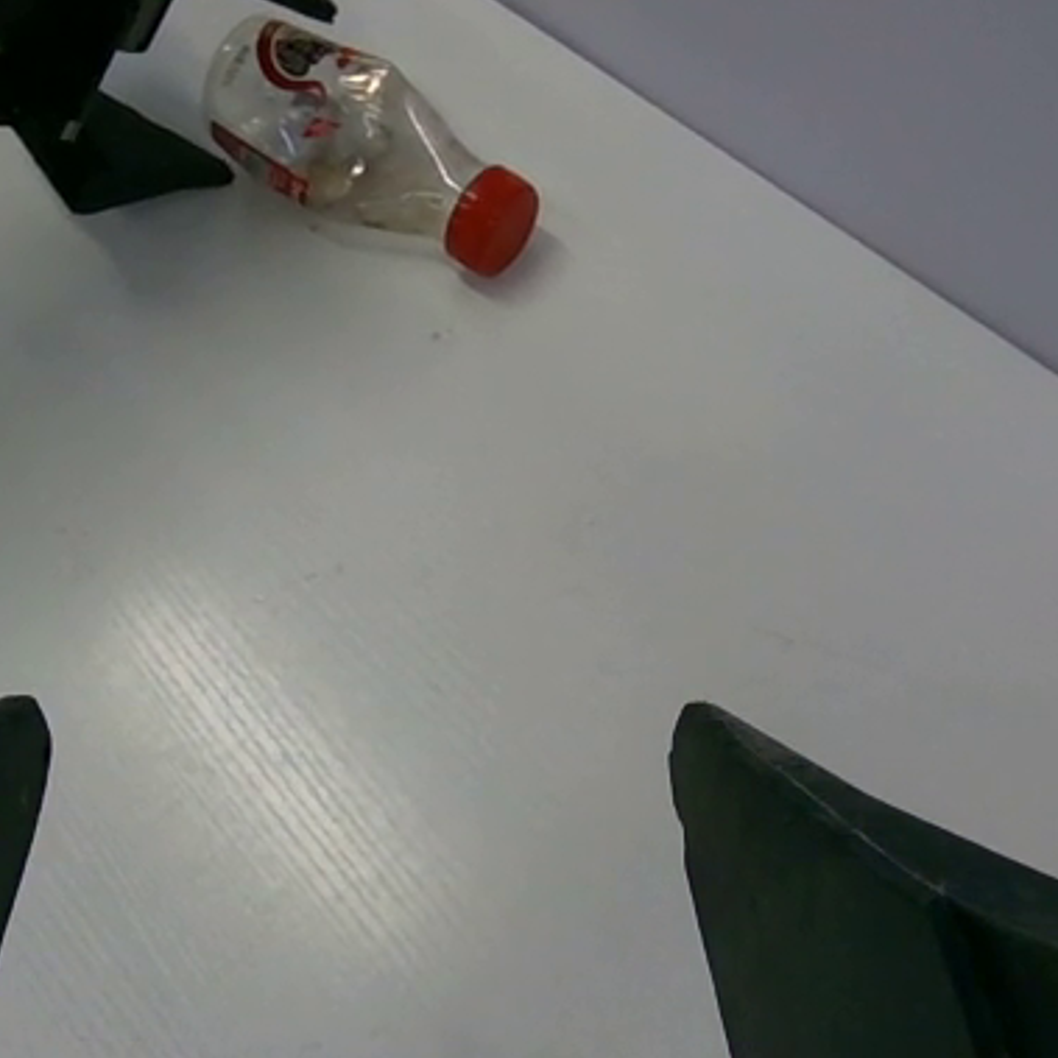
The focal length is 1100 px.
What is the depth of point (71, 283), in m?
0.485
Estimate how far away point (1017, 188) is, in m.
0.362
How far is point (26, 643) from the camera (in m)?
0.417
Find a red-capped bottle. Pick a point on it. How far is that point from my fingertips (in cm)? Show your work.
Where the fingertips would meet: pixel (352, 727), depth ≈ 14.9 cm
Red-capped bottle: pixel (330, 129), depth ≈ 44.5 cm
Forward = object depth − fingertip depth = 44.5 − 14.9 = 29.6 cm
Right of the fingertips ≈ -2.1 cm
Down from the fingertips ≈ -20.5 cm
Straight-line distance = √(forward² + right² + down²) = √(29.6² + (-2.1)² + (-20.5)²) = 36.1 cm
